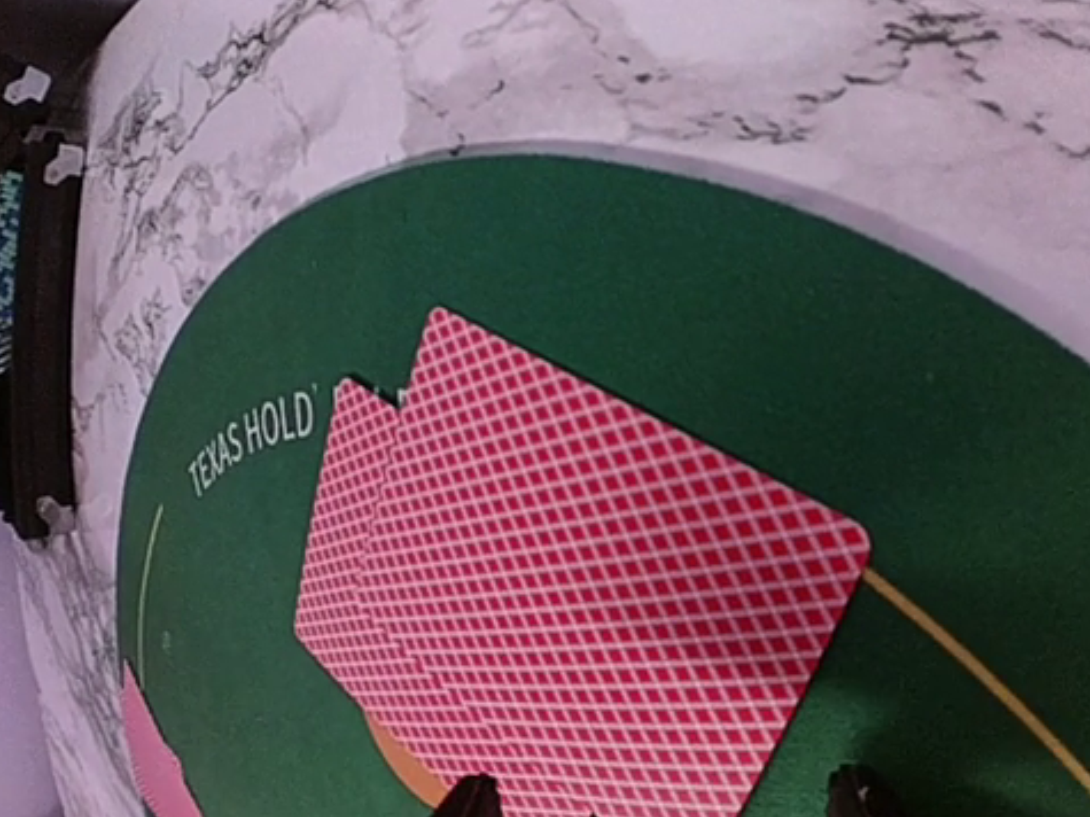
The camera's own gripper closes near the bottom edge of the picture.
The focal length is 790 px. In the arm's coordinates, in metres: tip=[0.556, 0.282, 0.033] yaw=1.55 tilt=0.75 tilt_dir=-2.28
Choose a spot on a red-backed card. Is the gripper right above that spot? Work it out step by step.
Red-backed card: at (613, 590)
Spot straight below the gripper: (725, 772)
Gap right in the picture ≈ -0.020 m
Gap up in the picture ≈ 0.025 m
Picture right, in the arm's axes = (cos(yaw), sin(yaw)) = (cos(1.55), sin(1.55)) = (0.021, 1.000)
Picture up, in the arm's axes = (-sin(yaw), cos(yaw)) = (-1.000, 0.021)
Move = gap right × picture right + gap up × picture up = -0.020 × (0.021, 1.000) + 0.025 × (-1.000, 0.021) = (-0.025, -0.019) m
Goal = tip + move = (0.556, 0.282) + (-0.025, -0.019) = (0.531, 0.263) m
Length of the move = √((-0.025)² + (-0.019)²) = 0.031 m
Lined up (within 0.02 m)? 0.031 ≥ 0.02, so no
